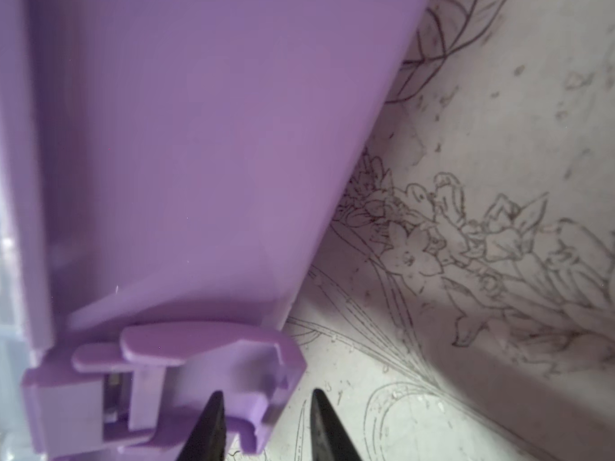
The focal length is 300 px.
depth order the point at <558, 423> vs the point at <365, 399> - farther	point at <365, 399>
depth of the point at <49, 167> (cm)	4.5
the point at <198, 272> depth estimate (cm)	7.2
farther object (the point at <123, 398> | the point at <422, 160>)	point at <422, 160>
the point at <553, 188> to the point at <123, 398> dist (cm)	12.2
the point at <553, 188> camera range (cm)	8.4
